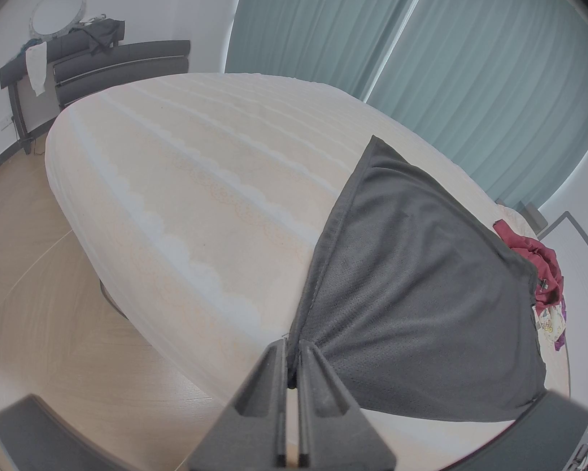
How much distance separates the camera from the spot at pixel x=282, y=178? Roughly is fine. 7 inches
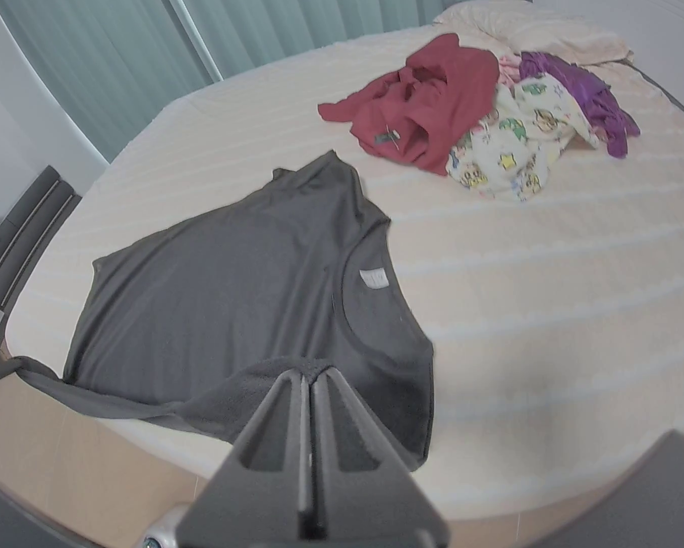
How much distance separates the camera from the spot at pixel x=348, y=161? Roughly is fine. 17 inches
